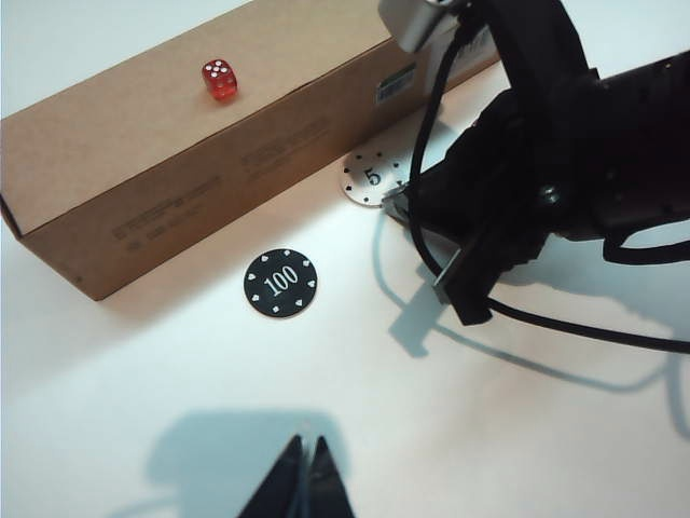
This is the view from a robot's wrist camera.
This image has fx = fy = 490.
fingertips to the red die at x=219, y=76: 0.177 metres.
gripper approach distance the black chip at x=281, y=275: 0.157 metres.
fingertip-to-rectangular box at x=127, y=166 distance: 0.162 metres.
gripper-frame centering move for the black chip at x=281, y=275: 0.031 metres to the left and 0.053 metres down.
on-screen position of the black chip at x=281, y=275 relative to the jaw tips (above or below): Above.
